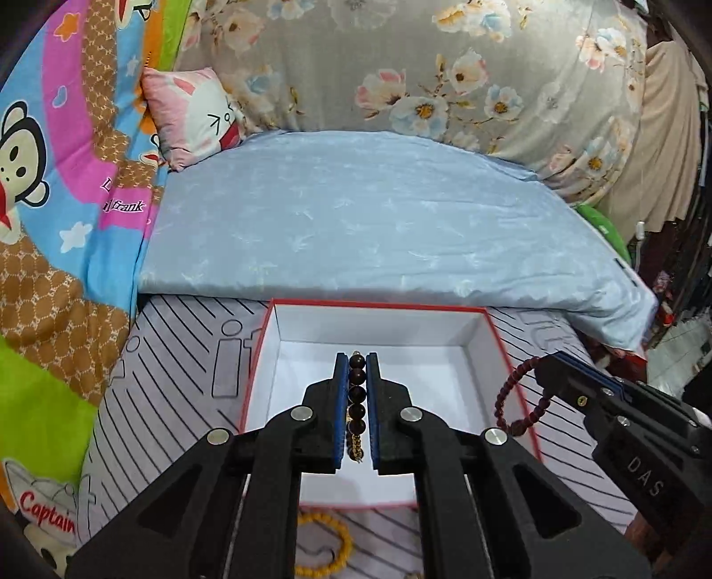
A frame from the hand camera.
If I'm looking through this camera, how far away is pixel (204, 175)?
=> 0.562 meters
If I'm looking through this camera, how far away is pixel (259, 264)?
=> 0.336 meters
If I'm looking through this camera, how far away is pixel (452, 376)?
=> 0.281 meters
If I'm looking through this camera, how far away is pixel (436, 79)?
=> 0.730 meters
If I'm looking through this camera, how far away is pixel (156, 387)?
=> 0.223 meters
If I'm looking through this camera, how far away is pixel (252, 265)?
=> 0.333 meters
